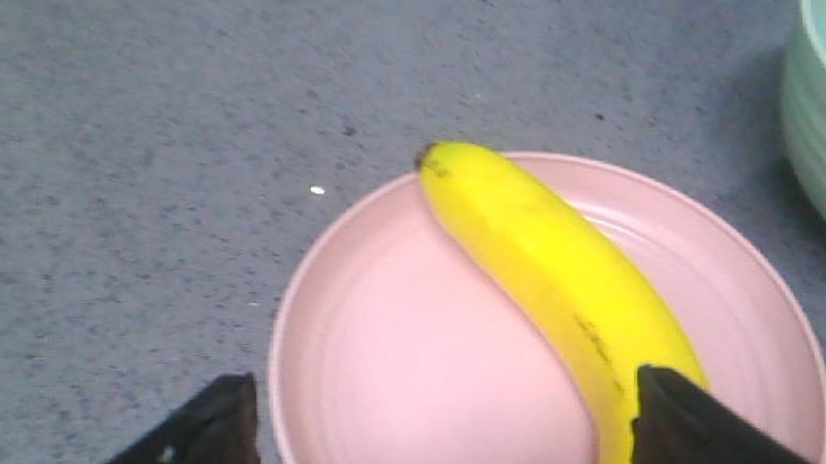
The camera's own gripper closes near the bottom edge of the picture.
Along the tool axis, the curved glossy yellow banana at (597, 311) sits beyond the tool tip by one hundred forty millimetres.
The shallow round pale-pink plate at (431, 422) is located one hundred seventy-five millimetres from the end effector's fingertips.
For alignment with the curved glossy yellow banana at (597, 311), the direction of travel is right.
